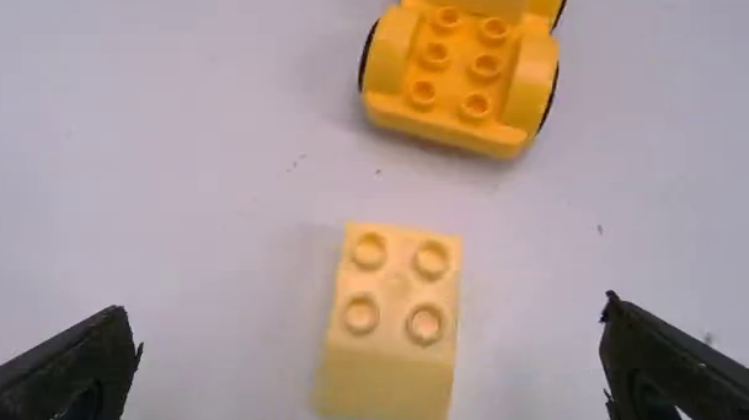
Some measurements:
wrist frame vert delta from the gripper's centerline to the chassis (centimeters; positive means down): -3.1
fingertip distance (the loose two-by-two block) (centimeters): 2.5
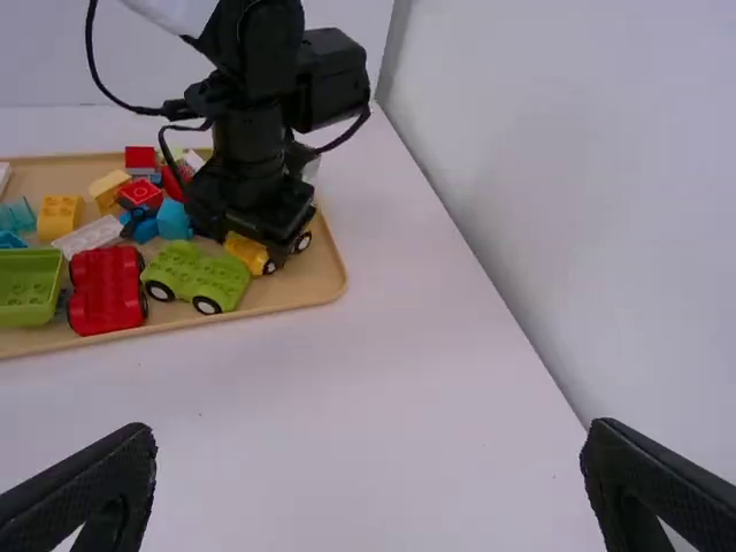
fingertip distance (the green car at (x=197, y=275)) (centimeters): 38.6
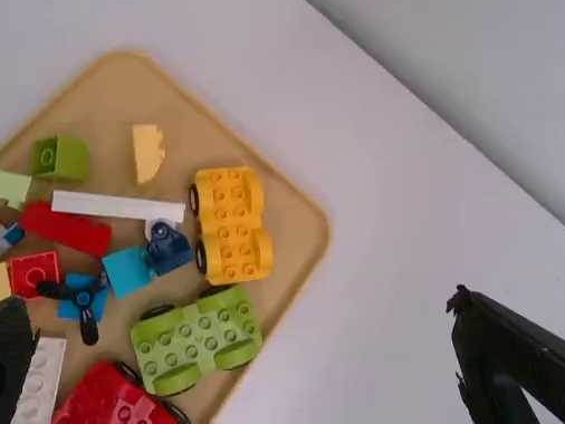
fingertip distance (the dark blue block at (x=169, y=247)) (centimeters): 25.1
